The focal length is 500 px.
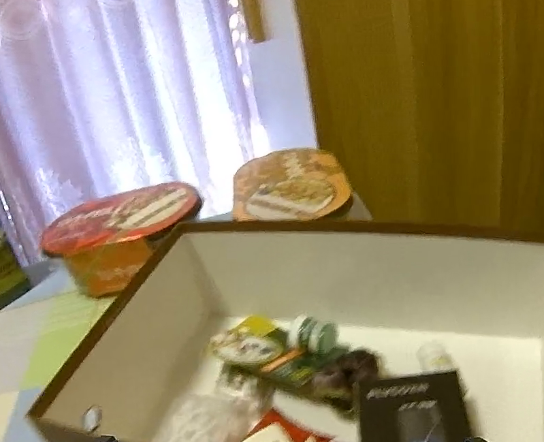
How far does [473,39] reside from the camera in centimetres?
66.8

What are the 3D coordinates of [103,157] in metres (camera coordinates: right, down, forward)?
(-0.507, -0.205, 1.481)

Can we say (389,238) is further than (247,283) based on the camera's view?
No

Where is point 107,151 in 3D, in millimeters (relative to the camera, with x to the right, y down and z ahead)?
(-488, -221, 1470)

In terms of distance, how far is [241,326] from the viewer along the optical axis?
47.9cm

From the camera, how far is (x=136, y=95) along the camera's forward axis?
139.6 cm

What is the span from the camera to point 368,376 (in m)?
0.370

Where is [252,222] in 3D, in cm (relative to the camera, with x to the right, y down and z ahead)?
(-1.7, 0.1, 45.1)

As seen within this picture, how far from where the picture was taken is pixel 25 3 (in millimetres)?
1247

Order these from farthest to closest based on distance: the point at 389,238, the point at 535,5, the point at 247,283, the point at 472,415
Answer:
the point at 535,5 → the point at 247,283 → the point at 389,238 → the point at 472,415

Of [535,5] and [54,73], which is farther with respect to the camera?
[54,73]

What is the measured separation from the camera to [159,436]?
396mm

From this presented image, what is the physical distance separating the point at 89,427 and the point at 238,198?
0.302 metres

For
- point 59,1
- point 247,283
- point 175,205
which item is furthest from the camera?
point 59,1

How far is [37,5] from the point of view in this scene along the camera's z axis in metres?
1.264

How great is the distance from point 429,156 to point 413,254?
14.74 inches

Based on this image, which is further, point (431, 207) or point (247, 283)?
point (431, 207)

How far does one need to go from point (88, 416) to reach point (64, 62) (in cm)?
127.3

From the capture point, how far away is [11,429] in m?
0.435

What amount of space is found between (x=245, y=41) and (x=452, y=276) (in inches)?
43.85

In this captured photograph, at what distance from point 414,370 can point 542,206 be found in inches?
22.39

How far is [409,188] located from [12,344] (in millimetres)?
601

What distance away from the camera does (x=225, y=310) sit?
51.9 centimetres
